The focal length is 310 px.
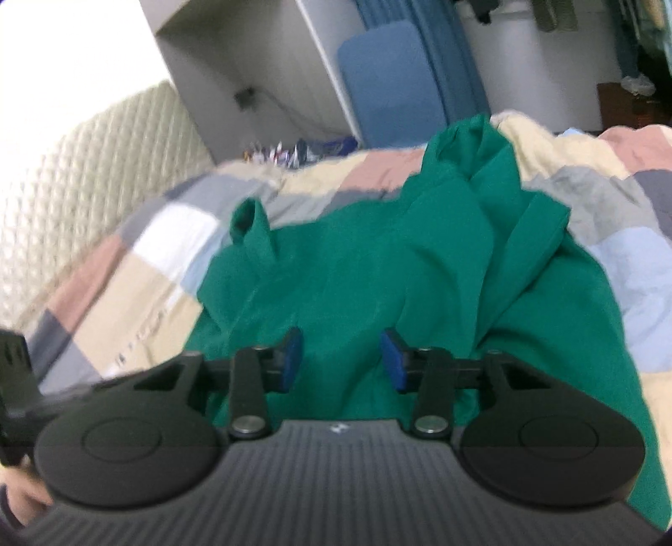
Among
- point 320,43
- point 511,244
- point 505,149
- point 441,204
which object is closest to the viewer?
point 511,244

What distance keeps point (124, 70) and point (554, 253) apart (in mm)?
1382

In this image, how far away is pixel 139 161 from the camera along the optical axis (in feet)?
2.847

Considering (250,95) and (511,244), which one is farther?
(250,95)

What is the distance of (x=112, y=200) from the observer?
79.3 centimetres

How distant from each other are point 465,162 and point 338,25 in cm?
142.1

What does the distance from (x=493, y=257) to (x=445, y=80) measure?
6.029ft

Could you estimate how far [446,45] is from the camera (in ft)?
4.971

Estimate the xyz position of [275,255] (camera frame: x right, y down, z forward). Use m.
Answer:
(-0.083, -0.010, 0.391)

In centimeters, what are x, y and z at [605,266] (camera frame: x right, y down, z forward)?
(27.5, 0.3, 23.9)

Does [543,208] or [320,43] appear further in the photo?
[320,43]

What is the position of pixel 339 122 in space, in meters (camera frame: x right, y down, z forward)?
(-0.007, -0.651, 1.342)

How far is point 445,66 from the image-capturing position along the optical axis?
5.191ft

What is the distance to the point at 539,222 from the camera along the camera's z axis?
0.251 m

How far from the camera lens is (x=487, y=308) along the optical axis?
0.770ft

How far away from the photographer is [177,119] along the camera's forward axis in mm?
991

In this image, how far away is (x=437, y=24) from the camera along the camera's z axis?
4.742 ft

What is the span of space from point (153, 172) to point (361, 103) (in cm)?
89.4

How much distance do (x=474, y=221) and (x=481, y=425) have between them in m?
0.244

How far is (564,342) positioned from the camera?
180mm

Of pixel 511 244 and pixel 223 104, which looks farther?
pixel 223 104

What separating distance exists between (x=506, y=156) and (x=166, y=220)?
0.685 meters

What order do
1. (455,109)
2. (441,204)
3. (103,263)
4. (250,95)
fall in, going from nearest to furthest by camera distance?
(441,204), (103,263), (250,95), (455,109)
